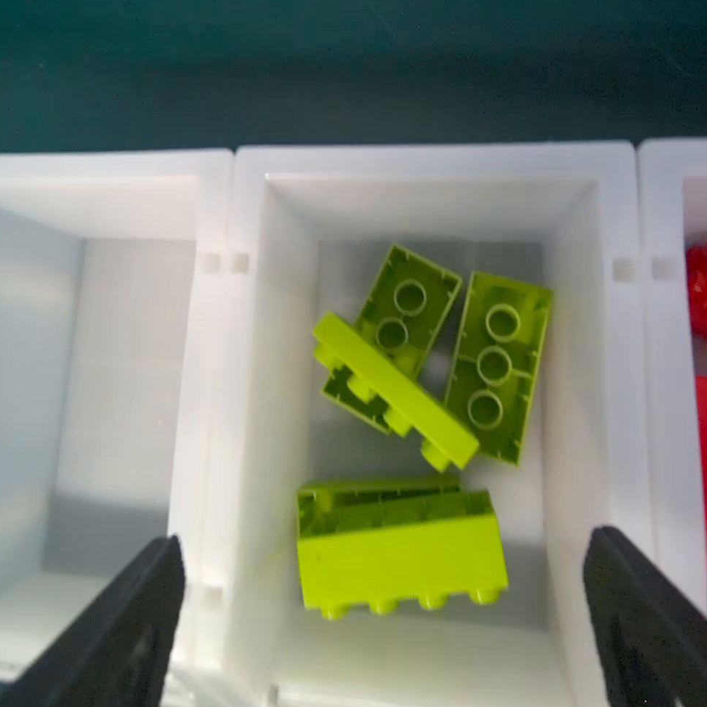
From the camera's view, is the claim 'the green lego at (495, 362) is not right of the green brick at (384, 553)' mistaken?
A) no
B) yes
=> B
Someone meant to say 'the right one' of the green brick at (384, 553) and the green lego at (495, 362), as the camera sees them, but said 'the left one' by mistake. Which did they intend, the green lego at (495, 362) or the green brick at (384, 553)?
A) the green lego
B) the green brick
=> A
